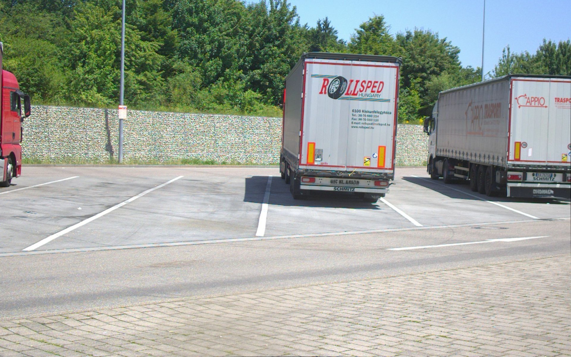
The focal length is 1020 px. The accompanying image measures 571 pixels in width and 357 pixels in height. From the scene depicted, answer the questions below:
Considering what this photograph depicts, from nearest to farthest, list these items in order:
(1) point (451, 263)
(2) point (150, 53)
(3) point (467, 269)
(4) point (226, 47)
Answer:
(3) point (467, 269), (1) point (451, 263), (2) point (150, 53), (4) point (226, 47)

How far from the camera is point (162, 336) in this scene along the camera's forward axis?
767 centimetres

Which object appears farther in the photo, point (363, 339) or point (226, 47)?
point (226, 47)

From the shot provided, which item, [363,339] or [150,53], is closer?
[363,339]

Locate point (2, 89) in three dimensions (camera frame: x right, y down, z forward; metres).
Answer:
(-7.56, -2.29, 27.41)

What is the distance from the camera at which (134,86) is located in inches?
2041

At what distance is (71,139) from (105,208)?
24.1m

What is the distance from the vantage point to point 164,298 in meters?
10.5

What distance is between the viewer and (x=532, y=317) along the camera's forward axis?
30.0 ft

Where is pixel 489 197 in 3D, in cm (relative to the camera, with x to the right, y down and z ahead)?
(680, 73, 3374)

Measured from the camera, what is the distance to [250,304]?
30.5 ft

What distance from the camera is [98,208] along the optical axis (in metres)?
23.2

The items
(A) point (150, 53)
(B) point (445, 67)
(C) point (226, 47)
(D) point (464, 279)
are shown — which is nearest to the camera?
(D) point (464, 279)

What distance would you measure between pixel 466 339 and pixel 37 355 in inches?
130

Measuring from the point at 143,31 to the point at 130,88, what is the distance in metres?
3.23

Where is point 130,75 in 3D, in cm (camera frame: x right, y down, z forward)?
(-783, -503, 5202)

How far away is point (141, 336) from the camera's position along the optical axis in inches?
302

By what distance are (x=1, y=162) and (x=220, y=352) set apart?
22.1m

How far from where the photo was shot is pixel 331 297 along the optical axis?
9.93 m

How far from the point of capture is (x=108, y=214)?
22.0 metres

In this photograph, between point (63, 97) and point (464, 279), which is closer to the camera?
point (464, 279)

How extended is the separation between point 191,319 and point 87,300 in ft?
6.85

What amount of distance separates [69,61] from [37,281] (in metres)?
41.5
